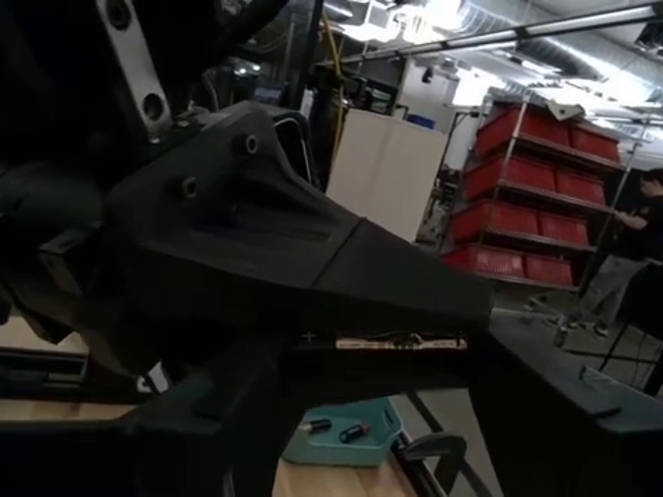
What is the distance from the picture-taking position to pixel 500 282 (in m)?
3.508

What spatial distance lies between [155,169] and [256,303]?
3.5 centimetres

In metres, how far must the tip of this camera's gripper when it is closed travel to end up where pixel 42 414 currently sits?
0.519

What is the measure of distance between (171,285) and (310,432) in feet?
1.733

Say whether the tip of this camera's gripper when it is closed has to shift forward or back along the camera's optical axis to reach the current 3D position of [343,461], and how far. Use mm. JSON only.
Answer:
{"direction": "forward", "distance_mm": 423}

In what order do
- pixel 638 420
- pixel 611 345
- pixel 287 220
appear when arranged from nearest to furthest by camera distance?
pixel 638 420 < pixel 287 220 < pixel 611 345

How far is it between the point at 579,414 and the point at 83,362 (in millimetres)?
606

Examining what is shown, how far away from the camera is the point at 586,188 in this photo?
3478 millimetres

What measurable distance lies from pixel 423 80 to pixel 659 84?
2.175 m

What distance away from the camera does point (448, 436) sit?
0.575 metres

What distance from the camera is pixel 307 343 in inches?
4.18

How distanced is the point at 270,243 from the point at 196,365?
49mm

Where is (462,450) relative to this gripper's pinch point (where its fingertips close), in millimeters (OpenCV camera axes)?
(161, 246, 476)

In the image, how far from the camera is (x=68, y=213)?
12.2 cm

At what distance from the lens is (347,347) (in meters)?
0.105

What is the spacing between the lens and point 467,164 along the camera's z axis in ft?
11.496

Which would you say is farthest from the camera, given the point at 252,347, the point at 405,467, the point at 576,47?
the point at 576,47

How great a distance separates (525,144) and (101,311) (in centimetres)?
346.6

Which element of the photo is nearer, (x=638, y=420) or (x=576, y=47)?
(x=638, y=420)

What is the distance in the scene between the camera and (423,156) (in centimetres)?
65.2

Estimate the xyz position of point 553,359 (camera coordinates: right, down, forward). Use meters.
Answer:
(0.038, 0.019, 0.078)

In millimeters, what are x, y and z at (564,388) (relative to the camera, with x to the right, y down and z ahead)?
(35, 21, 67)

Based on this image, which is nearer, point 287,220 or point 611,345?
point 287,220

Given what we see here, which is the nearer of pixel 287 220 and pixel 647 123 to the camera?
pixel 287 220

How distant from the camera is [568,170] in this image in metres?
3.404

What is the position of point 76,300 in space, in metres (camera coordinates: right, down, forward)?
(-0.070, 0.014, 0.122)

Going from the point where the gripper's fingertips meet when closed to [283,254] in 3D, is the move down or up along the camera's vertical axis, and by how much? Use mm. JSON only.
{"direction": "up", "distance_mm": 18}
